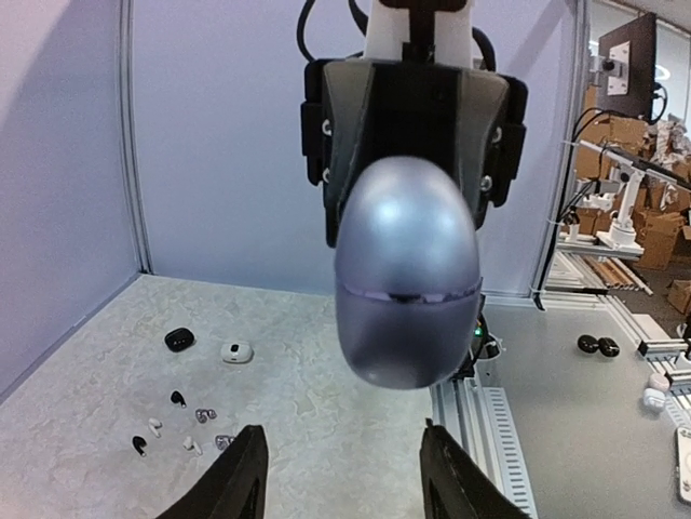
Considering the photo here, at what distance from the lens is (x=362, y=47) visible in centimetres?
66.0

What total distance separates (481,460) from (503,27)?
772 mm

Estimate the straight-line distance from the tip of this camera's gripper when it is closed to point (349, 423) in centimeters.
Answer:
44.0

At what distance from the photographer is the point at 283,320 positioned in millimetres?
720

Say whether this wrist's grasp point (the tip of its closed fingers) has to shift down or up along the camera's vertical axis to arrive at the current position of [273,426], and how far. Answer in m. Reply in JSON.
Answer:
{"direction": "down", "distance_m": 0.191}

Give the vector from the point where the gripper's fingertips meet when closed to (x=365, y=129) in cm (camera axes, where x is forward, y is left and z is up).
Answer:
(3.2, -0.8, 9.7)

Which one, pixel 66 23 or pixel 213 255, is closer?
pixel 66 23

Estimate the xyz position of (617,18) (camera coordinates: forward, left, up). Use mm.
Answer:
(2623, -2958, 2533)

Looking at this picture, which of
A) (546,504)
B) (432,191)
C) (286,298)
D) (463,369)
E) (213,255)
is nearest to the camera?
(432,191)

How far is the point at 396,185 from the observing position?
6.6 centimetres

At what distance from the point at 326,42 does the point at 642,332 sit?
3.192 feet

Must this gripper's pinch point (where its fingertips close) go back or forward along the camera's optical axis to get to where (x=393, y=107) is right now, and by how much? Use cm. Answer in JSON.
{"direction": "forward", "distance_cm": 5.0}

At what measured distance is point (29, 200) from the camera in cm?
51.6

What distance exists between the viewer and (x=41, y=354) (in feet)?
1.80

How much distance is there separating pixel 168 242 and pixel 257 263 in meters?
0.26

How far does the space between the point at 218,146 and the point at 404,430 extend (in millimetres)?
688

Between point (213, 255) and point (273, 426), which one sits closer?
point (273, 426)

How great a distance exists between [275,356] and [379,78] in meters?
0.56

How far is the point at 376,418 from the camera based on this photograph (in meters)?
0.50

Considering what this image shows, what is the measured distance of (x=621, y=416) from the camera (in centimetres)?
45.5

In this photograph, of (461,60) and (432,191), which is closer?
(432,191)

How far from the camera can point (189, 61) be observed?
27.92 inches

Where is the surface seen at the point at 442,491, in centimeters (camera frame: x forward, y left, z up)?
(6.9, -2.3, -5.4)

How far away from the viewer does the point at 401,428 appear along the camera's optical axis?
479mm

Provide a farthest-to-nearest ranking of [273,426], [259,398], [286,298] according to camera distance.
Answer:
[286,298] > [259,398] > [273,426]

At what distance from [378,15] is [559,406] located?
2.006 feet

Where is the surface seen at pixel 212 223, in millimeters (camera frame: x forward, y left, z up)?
(858, 317, 76)
